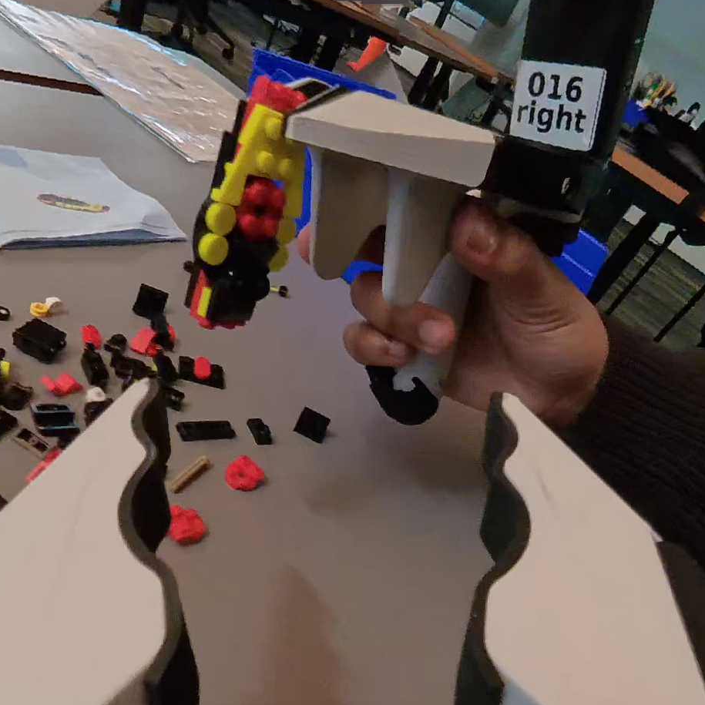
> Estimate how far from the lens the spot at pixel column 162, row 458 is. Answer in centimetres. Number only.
10.4
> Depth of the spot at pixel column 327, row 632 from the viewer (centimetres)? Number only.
23.4
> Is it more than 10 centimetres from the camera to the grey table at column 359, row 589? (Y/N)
Y
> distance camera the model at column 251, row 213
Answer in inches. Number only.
6.9
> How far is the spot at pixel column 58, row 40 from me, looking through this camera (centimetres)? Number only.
65.6
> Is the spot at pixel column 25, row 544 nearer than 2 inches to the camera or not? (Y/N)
N
